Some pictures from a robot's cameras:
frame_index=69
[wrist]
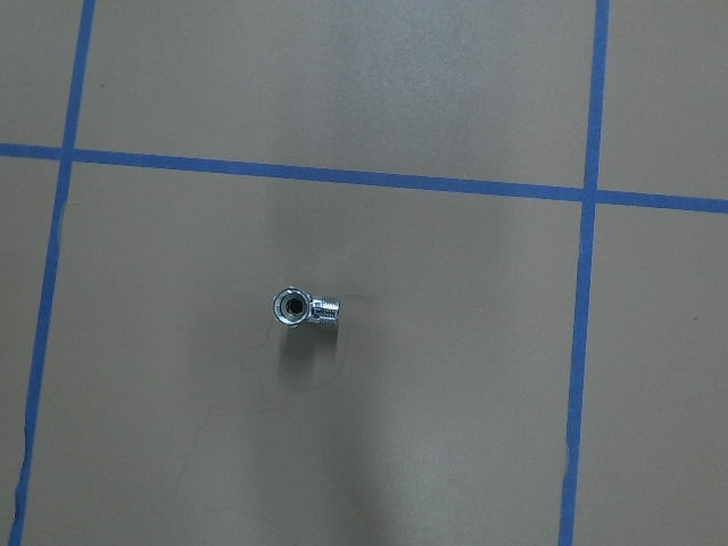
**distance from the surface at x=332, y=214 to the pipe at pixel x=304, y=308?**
8.7 cm

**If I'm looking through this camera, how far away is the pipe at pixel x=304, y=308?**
34.7 cm

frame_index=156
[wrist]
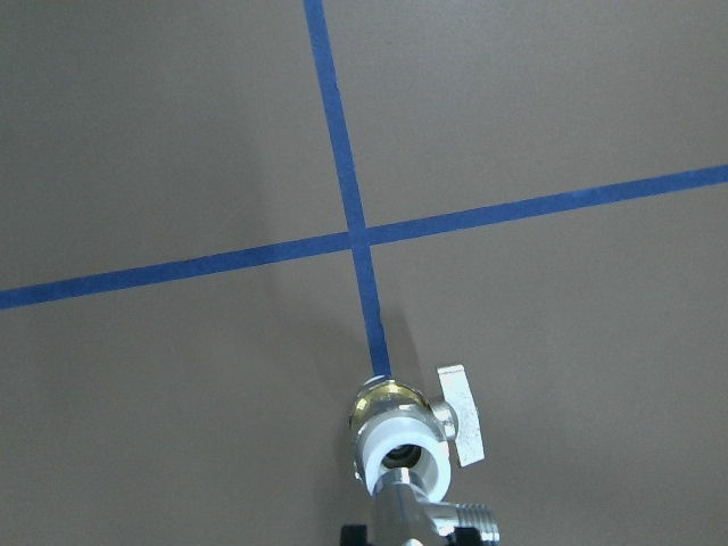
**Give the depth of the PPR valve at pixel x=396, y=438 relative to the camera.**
21.1 cm

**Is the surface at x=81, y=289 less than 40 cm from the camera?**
yep

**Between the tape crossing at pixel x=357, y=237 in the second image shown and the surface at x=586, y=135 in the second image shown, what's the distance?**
14.0 cm

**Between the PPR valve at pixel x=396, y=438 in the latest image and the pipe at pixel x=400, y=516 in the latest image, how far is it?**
5.1 cm

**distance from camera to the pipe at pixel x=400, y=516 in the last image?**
16.0 cm

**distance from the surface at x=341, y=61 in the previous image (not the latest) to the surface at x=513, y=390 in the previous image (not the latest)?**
28.1 cm

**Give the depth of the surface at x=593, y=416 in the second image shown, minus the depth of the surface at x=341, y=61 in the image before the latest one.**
-10.6 cm

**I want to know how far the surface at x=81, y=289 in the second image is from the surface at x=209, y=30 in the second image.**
15.7 cm

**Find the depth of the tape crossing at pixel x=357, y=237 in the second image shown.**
29.0 cm

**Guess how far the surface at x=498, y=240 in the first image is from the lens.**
39.2 cm

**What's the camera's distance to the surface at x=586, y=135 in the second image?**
29.3 cm

